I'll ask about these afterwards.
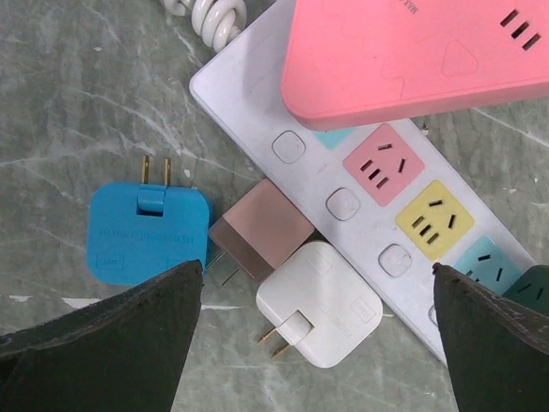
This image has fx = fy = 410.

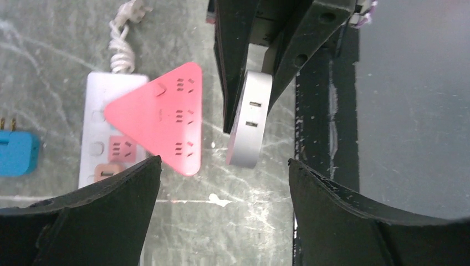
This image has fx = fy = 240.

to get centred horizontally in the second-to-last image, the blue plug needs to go right.
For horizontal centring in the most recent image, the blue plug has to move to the right.
